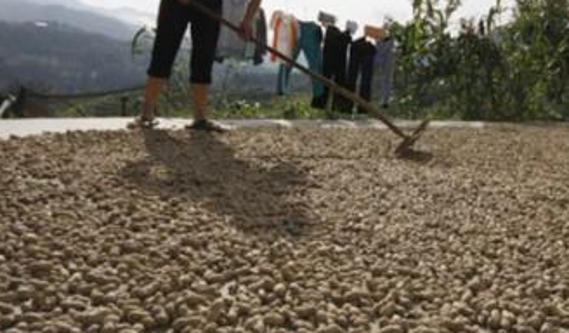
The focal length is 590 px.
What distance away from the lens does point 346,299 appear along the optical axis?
191cm

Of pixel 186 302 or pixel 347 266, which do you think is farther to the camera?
pixel 347 266

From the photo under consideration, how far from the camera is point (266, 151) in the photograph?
13.4 ft

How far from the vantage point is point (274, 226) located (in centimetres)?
257

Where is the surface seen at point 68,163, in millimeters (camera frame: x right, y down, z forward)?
(-1123, -11, 3267)

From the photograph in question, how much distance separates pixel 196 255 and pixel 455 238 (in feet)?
3.71

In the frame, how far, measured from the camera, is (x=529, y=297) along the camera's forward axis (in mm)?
1966

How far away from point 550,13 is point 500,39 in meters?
0.88

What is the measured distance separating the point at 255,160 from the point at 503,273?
199cm

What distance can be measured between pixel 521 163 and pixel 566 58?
5802 millimetres

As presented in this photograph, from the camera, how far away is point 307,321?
1.76 m

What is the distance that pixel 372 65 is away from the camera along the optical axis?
7.59 meters

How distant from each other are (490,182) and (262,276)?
85.4 inches

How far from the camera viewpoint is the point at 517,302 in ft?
6.28

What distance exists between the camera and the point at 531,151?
5.07 m

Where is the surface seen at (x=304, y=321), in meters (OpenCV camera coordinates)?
(0.06, 0.46, 1.74)

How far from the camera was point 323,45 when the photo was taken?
7324 mm

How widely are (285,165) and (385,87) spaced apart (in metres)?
4.39

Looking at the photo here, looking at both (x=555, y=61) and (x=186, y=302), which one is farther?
(x=555, y=61)

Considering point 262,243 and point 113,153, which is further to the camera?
point 113,153

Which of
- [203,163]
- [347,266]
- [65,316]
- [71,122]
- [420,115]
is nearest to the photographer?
[65,316]

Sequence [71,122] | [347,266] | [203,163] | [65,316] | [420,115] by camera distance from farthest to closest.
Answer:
[420,115]
[71,122]
[203,163]
[347,266]
[65,316]

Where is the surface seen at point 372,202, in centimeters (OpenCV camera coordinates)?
(46, 19, 306)
